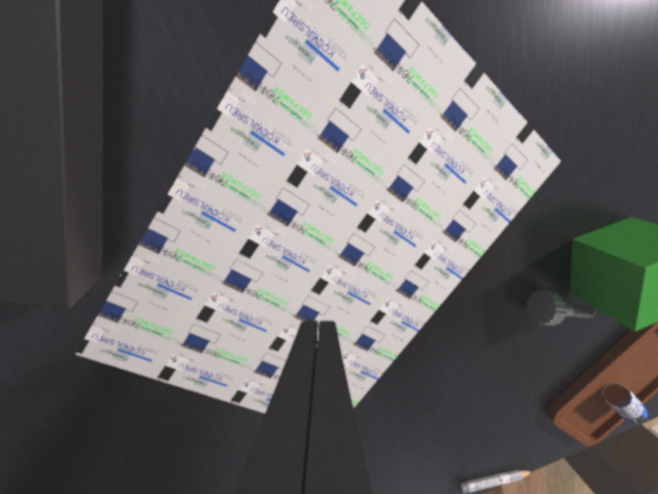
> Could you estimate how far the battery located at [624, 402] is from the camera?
around 31.7 centimetres
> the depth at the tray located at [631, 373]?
around 33.8 centimetres
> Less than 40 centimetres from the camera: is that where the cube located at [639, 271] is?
yes
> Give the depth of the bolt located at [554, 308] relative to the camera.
around 24.6 centimetres
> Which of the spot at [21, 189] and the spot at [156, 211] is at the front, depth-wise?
the spot at [21, 189]
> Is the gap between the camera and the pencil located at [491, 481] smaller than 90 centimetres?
yes
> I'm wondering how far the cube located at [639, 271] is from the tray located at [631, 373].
around 22.2 centimetres
